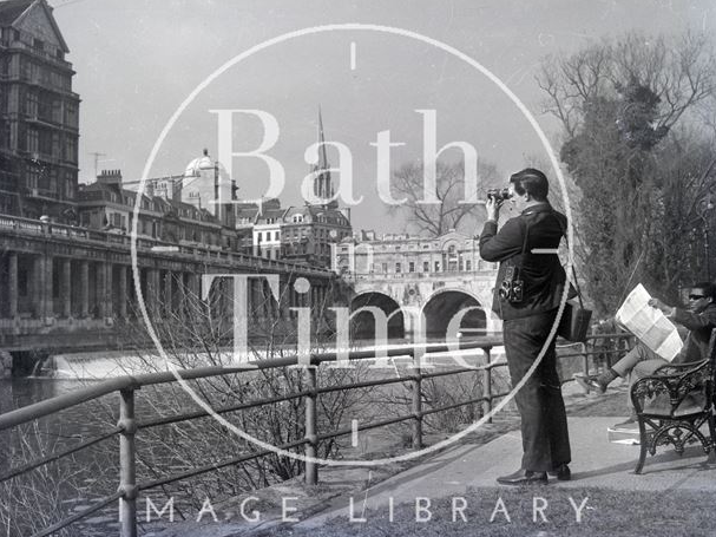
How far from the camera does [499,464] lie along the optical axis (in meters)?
5.51

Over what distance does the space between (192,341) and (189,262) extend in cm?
4087

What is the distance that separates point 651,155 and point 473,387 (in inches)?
573

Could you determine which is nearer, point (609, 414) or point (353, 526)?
point (353, 526)

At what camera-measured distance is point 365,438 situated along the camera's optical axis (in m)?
12.3

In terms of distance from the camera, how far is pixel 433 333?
75507mm

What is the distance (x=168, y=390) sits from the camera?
9848mm

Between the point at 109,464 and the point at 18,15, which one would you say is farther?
the point at 18,15

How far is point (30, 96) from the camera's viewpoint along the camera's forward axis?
156 ft

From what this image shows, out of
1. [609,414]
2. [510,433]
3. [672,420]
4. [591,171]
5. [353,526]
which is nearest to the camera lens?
[353,526]

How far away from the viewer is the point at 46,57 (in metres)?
46.9

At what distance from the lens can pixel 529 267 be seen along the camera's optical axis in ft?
15.3

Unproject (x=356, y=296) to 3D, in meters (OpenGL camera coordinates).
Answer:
(-0.09, -2.22, -68.57)

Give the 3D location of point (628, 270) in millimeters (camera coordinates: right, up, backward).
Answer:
(7398, -65, -24009)

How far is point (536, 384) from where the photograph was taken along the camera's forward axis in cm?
472

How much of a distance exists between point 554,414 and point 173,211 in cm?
6826

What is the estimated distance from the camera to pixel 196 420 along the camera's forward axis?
9.13 metres

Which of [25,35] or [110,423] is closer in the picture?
[110,423]

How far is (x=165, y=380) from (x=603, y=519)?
81.8 inches

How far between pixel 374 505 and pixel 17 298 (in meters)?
39.3

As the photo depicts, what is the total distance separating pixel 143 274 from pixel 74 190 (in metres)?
8.28

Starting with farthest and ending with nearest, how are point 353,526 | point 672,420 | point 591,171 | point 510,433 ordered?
point 591,171 > point 510,433 > point 672,420 > point 353,526

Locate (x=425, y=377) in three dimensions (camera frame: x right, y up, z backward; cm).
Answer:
(51, -82, -661)
